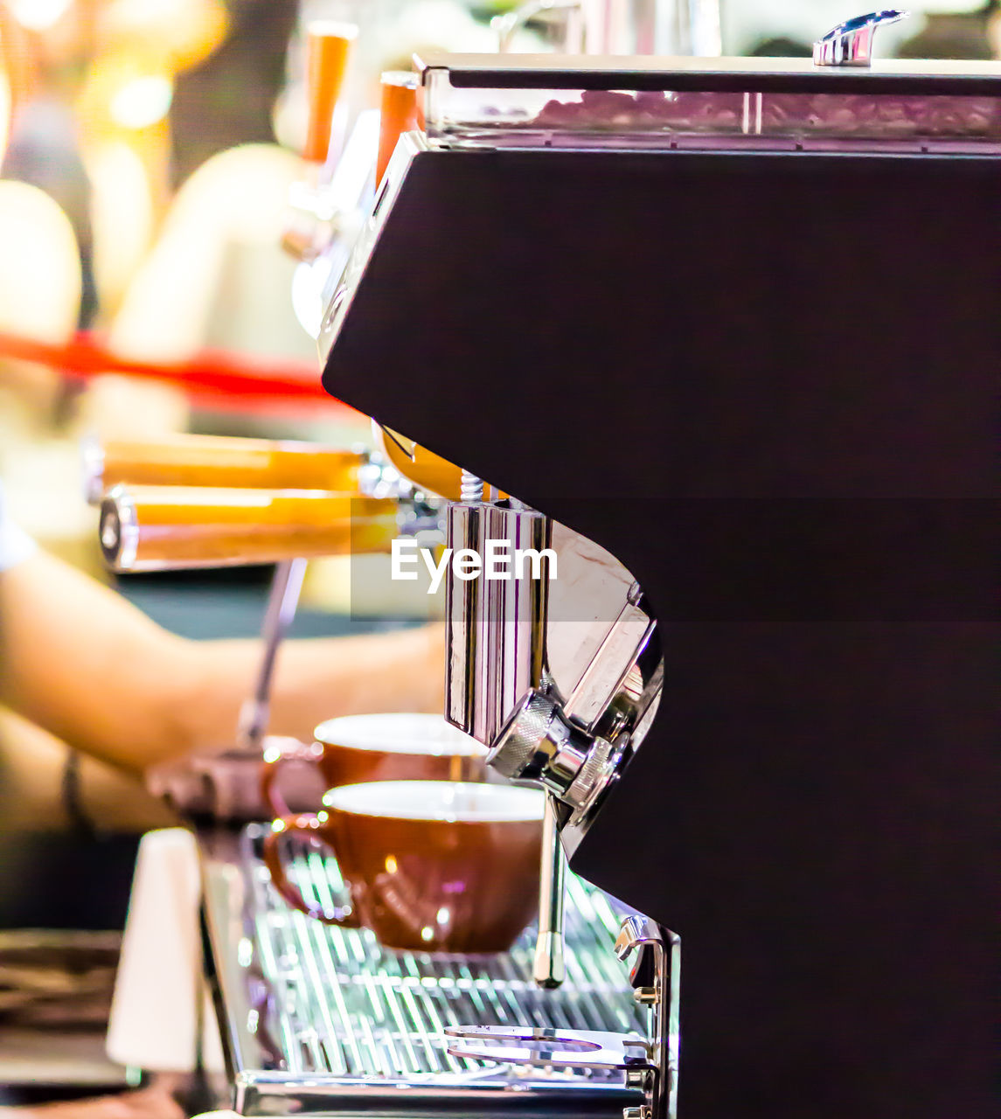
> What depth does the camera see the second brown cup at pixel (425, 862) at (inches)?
39.5 inches
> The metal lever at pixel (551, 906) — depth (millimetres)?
839 millimetres
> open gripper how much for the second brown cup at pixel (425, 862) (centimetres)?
8.0 centimetres
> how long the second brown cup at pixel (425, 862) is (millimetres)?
128 millimetres
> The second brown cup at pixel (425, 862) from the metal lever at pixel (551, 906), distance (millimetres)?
173 millimetres
